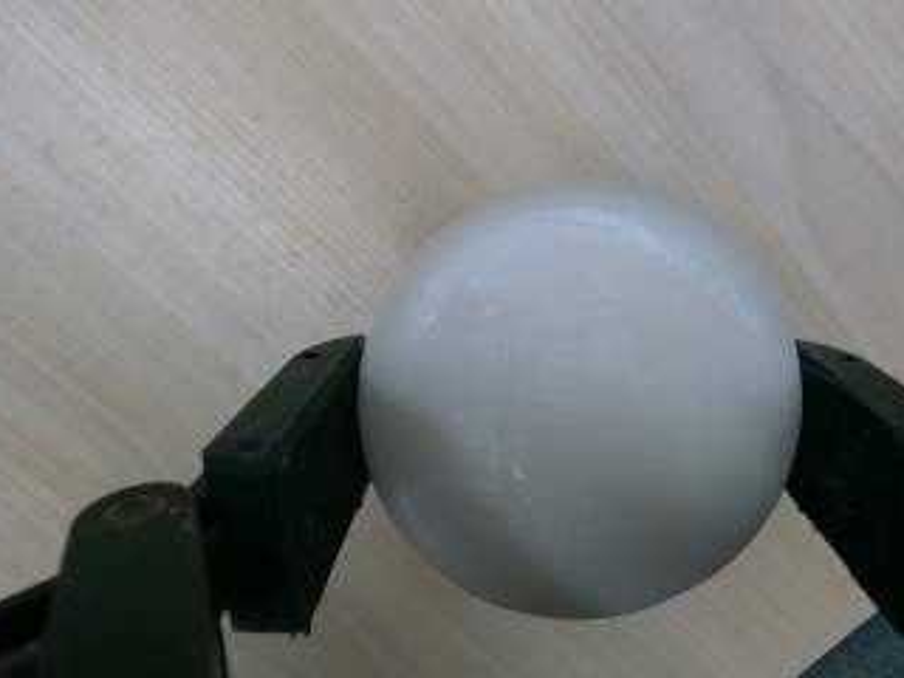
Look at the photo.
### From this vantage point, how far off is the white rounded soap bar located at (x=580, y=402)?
Approximately 2.9 in.

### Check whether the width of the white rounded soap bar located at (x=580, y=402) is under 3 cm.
no

